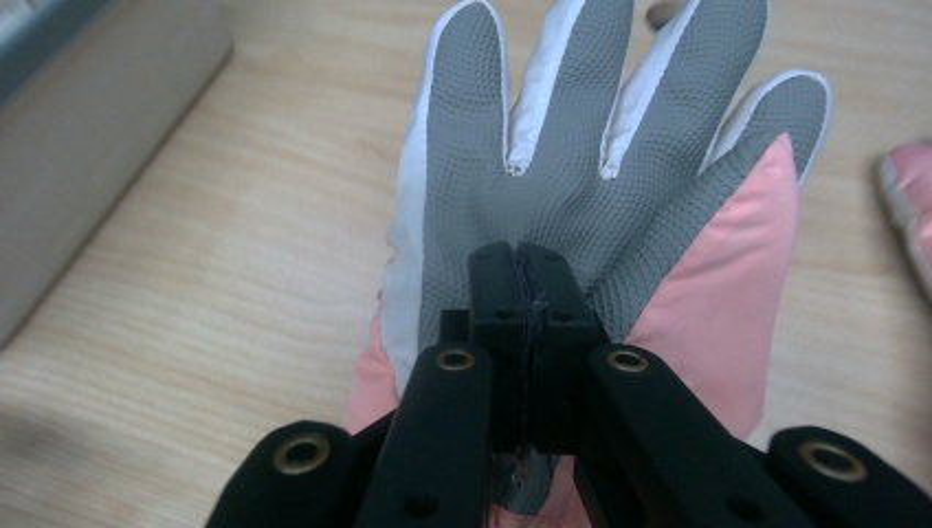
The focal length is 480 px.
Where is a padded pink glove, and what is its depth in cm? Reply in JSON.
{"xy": [607, 172], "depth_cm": 11.1}
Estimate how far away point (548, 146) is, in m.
0.113
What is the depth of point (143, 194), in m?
0.258
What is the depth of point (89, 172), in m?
0.232
